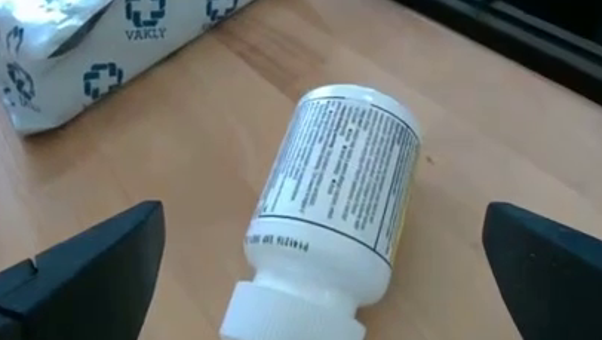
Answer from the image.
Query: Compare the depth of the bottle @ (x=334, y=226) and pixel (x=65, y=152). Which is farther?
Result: The farther one is pixel (x=65, y=152).
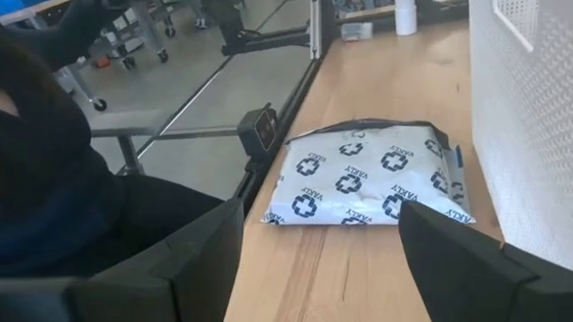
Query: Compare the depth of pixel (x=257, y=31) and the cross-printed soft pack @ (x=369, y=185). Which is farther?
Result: The farther one is pixel (x=257, y=31).
